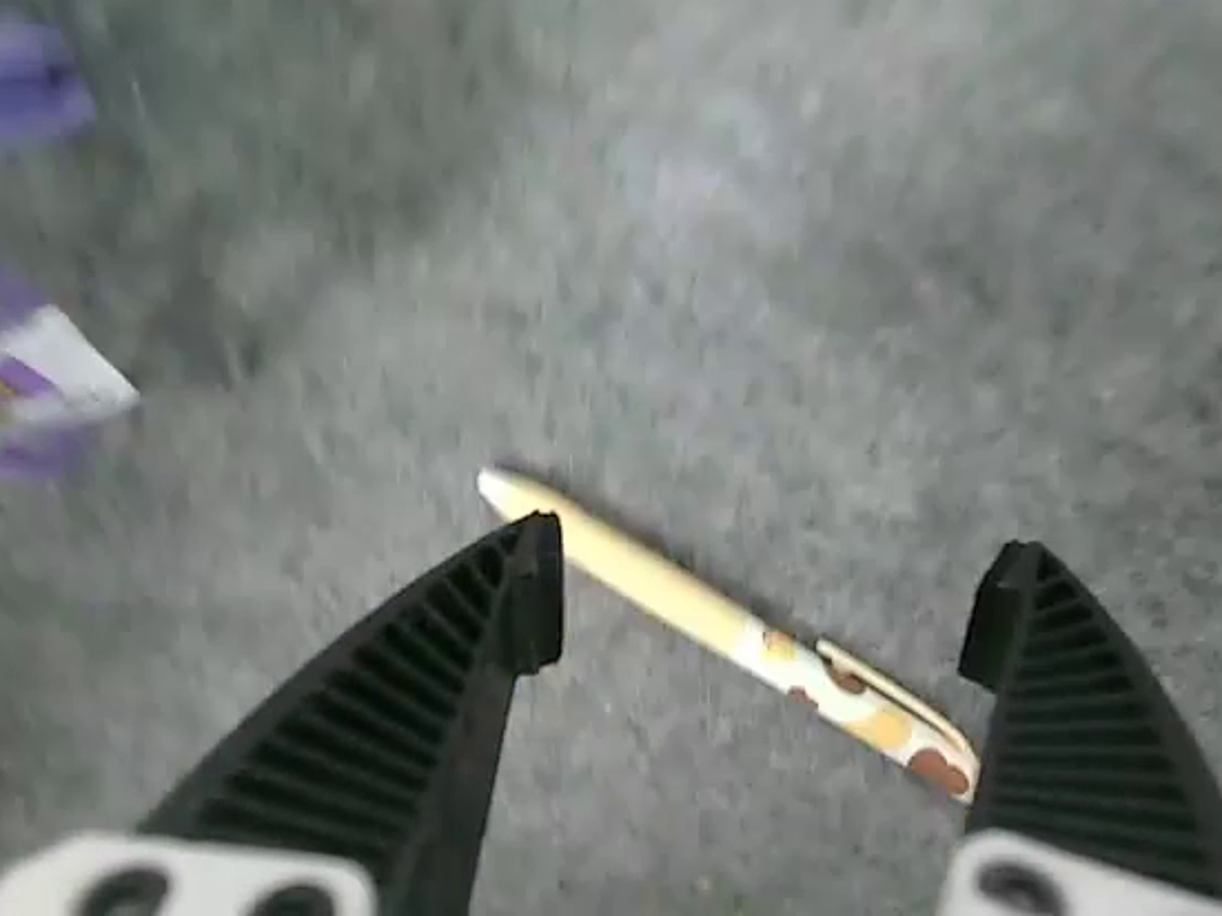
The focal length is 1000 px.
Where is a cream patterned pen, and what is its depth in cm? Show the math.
Position in the image: (650, 582)
Edge pixels: (715, 653), (744, 605)
Span in the image = √((744 − 715)² + (653 − 605)²) = 56 px
Real span ≈ 1.3 cm
Depth = focal length × real span / span in the image = 1000 × 1.3 / 56 = 23.2 cm
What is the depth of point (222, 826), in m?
0.079
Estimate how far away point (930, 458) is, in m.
0.233
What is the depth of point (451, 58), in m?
0.227
